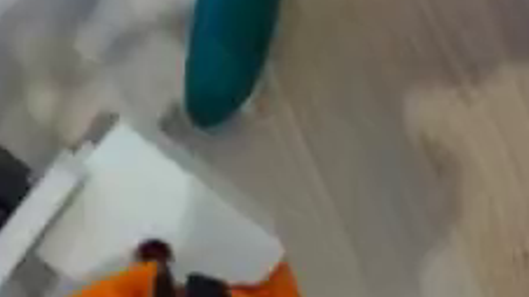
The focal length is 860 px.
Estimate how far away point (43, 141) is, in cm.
38.9
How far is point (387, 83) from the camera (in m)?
0.363
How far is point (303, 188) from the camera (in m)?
0.379
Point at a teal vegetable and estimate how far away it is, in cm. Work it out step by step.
Position in the image: (237, 5)
Opposite edges: (195, 7), (275, 21)
Apparent span = sqrt((275 - 195)^2 + (21 - 7)^2) = 81 px
True span: about 3.3 cm
Depth = focal length * true span / apparent span = 860 * 3.3 / 81 = 35.0 cm
